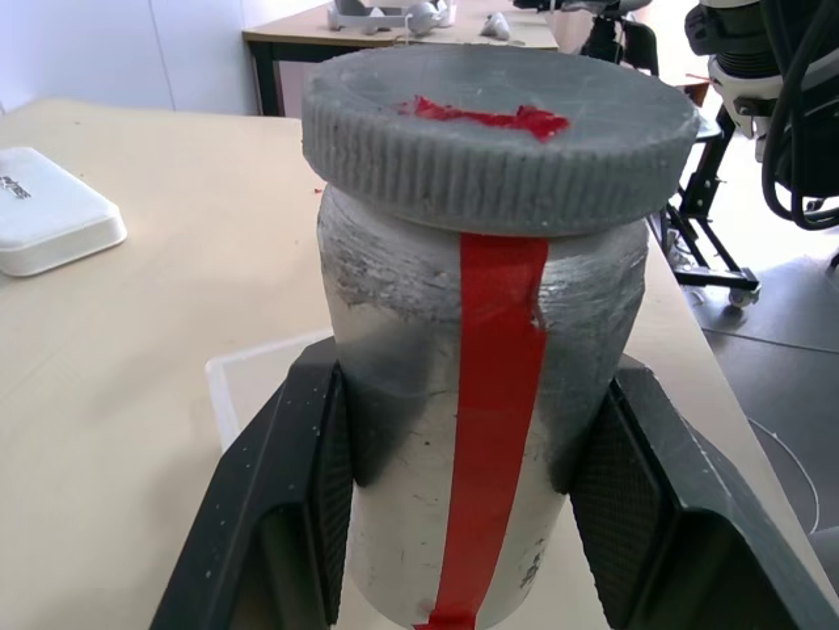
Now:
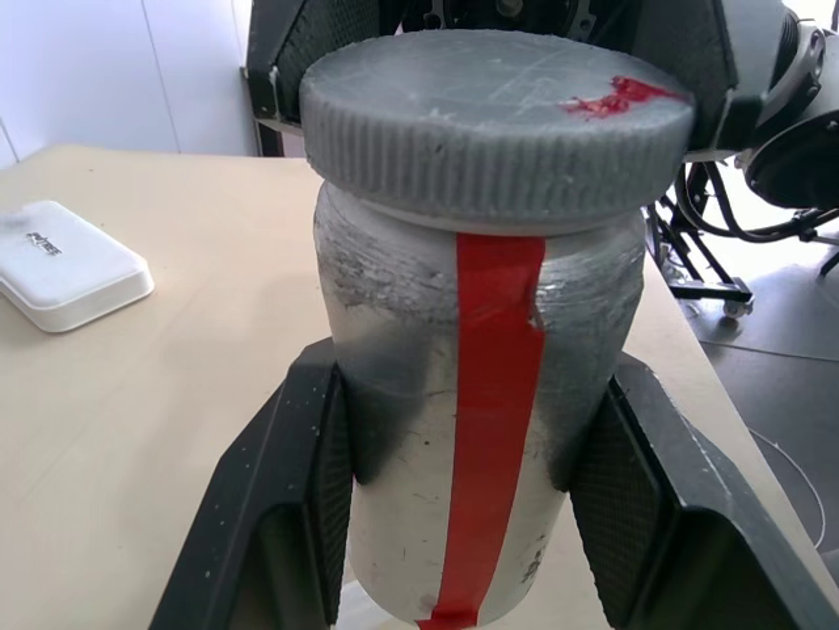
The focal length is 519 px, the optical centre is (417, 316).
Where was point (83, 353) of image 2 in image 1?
[45, 297]
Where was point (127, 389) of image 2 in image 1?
[86, 333]
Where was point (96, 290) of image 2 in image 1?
[63, 234]
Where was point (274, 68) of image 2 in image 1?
moved
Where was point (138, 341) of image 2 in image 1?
[103, 288]
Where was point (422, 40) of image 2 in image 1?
moved
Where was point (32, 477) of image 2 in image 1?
out of view
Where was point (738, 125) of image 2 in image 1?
moved
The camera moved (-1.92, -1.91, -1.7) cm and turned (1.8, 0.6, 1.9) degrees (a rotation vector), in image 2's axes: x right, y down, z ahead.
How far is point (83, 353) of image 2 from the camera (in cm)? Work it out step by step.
In image 1: (45, 297)
Lens distortion: small
With the camera's turn undone = (45, 297) rotated by (-1.8, -0.6, -1.9) degrees = (37, 326)
Parallax in x = 37 - 83 = -46 px
Pixels from centre = 37 - 417 = -380 px
Depth = (focal length · move right - pixels from centre · move ahead) / parallax = (519 · (-1.92) - (-380) · (-1.7)) / (-46) = (-996.48 - 646) / (-46) = -1642.48 / (-46) = 35.7 cm
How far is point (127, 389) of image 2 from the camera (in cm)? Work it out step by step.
In image 1: (86, 333)
Lens distortion: small
With the camera's turn undone = (86, 333) rotated by (-1.8, -0.6, -1.9) degrees = (79, 361)
Parallax in x = 79 - 127 = -48 px
Pixels from centre = 79 - 417 = -338 px
Depth = (focal length · move right - pixels from centre · move ahead) / parallax = (519 · (-1.92) - (-338) · (-1.7)) / (-48) = (-996.48 - 574.6) / (-48) = -1571.08 / (-48) = 32.7 cm
